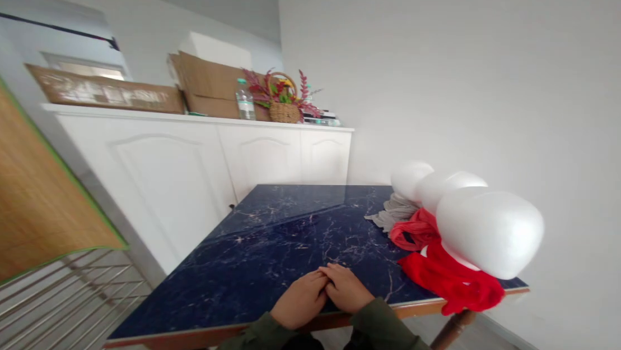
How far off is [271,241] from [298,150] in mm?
751

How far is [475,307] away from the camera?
0.879 feet

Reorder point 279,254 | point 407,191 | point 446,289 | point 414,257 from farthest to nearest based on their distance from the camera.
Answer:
1. point 407,191
2. point 279,254
3. point 414,257
4. point 446,289

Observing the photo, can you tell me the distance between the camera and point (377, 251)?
0.445 metres

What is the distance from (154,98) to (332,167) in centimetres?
91.6

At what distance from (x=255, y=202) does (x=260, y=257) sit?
0.395m

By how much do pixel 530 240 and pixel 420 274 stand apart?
224mm

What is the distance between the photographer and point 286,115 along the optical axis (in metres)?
0.985

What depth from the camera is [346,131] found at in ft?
4.029

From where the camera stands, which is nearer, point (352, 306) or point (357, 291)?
point (352, 306)

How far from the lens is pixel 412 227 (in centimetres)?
47.8

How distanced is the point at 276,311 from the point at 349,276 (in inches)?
5.73

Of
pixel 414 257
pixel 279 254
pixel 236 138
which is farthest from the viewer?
pixel 236 138

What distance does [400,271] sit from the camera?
36.8 cm

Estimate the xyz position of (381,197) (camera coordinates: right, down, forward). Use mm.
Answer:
(369, 151, 853)

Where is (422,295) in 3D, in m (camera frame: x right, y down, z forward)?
(0.232, 0.335, 0.294)

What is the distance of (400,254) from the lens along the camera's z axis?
0.423 m

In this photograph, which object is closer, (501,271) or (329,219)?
(501,271)

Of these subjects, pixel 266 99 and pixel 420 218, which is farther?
pixel 266 99

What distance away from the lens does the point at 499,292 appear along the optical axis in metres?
0.259

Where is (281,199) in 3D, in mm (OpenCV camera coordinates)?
(-126, 153, 843)

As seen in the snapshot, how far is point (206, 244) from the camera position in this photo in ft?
1.735

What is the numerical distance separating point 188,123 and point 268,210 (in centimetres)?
55.1
